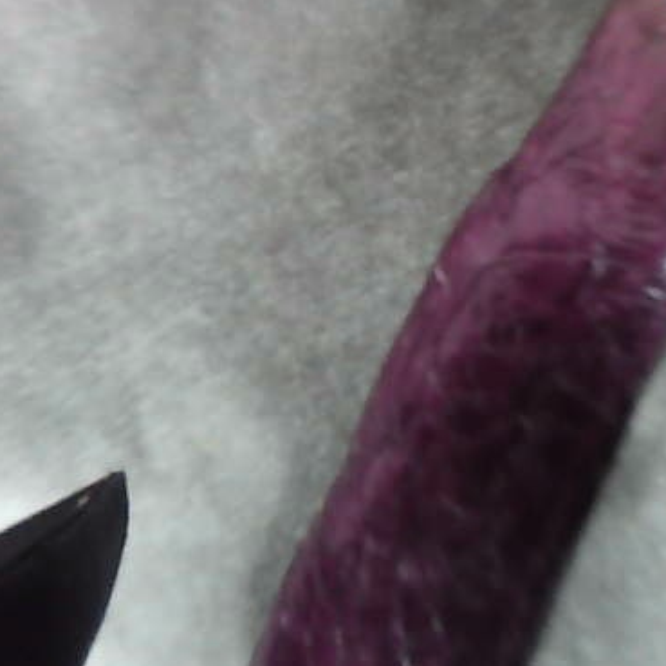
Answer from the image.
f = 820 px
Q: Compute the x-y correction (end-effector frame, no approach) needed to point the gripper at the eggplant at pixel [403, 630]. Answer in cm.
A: 0.0 to the left and 0.6 down
